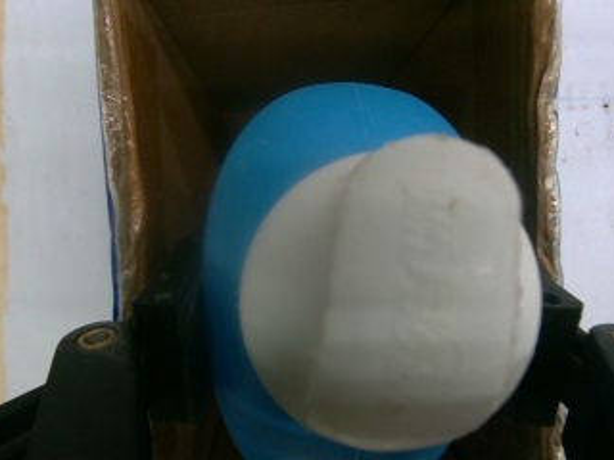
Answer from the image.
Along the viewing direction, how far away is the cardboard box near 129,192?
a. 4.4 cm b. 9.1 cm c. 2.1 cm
b.
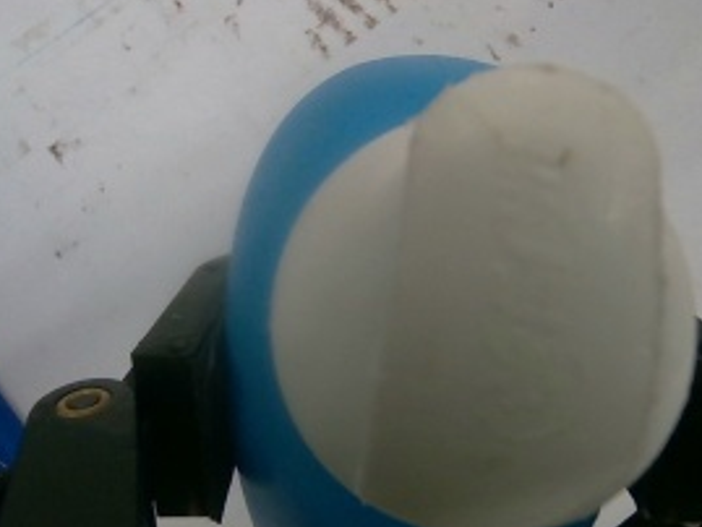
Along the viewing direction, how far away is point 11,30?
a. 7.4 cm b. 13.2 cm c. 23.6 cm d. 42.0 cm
c.
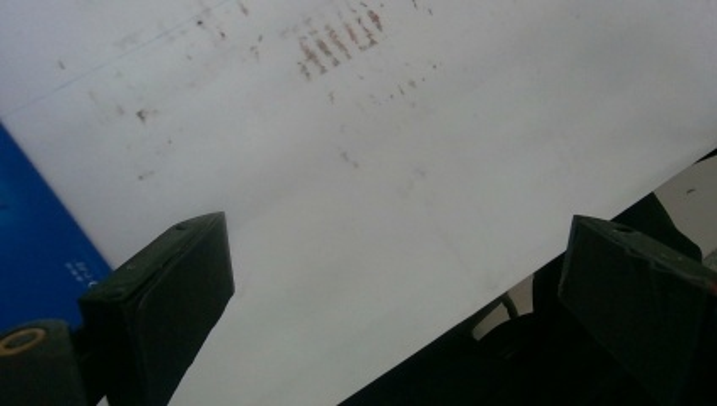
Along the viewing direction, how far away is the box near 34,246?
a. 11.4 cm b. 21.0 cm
b.
